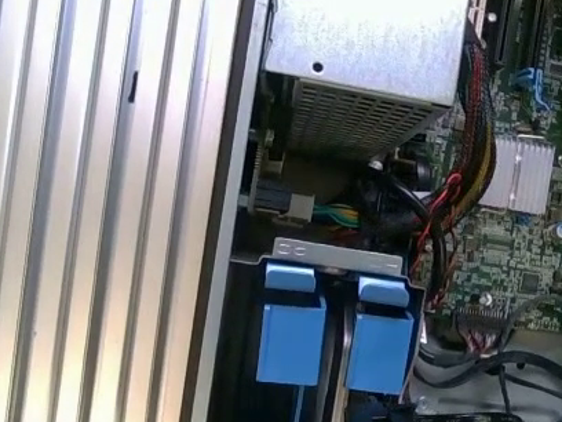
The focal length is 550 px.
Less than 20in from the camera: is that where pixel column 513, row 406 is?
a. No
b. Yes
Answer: b
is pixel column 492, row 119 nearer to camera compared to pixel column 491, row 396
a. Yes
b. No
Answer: a
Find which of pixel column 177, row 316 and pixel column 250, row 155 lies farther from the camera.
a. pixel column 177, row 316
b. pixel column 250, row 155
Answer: a
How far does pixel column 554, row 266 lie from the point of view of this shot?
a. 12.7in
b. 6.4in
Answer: a
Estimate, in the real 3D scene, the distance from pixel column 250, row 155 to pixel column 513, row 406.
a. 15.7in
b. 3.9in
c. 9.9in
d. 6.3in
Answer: c
